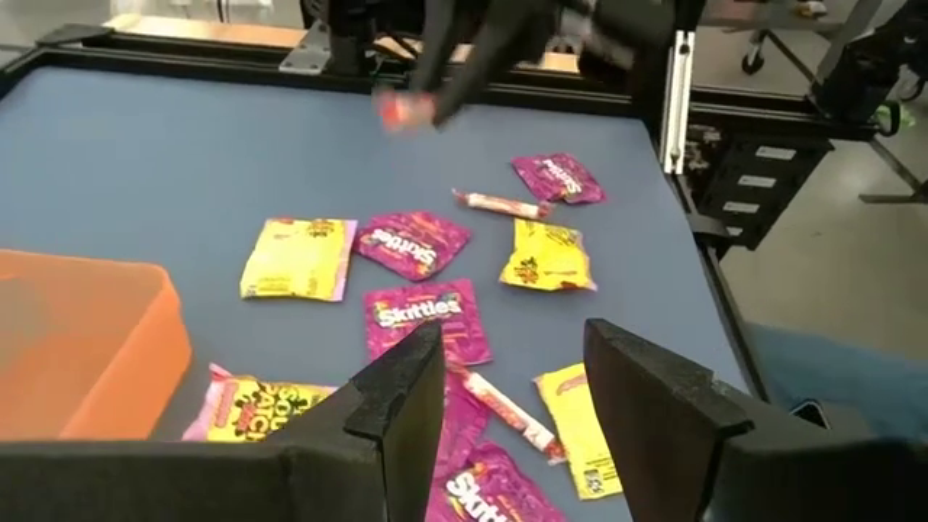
The TCP must translate sideways to align with the yellow packet at (297, 261), by 14.0 cm left.
Along the tool axis, the yellow packet at (297, 261) sits beyond the tool tip by 24.0 cm.
